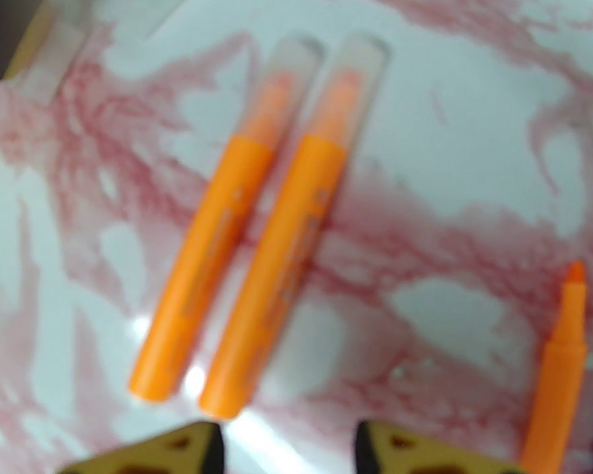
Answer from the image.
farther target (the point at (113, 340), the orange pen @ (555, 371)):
The point at (113, 340)
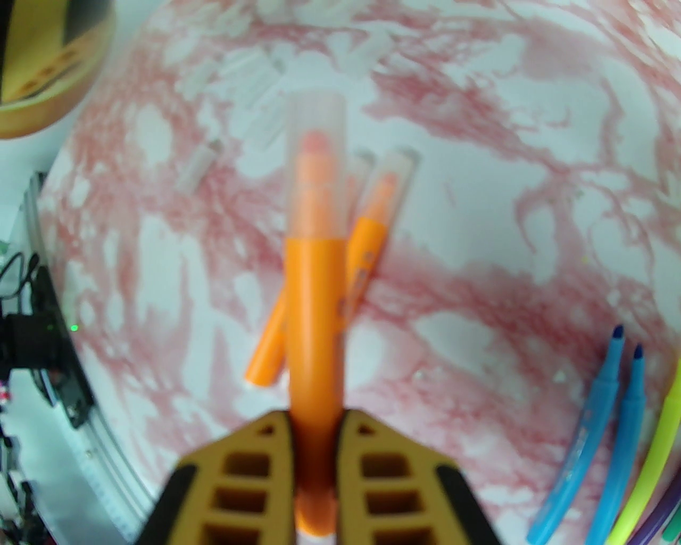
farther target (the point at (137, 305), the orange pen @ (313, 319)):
The point at (137, 305)
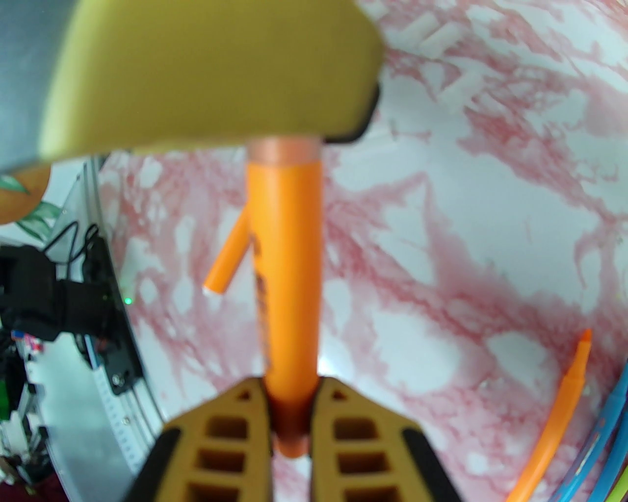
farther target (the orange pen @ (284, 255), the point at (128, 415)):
The point at (128, 415)
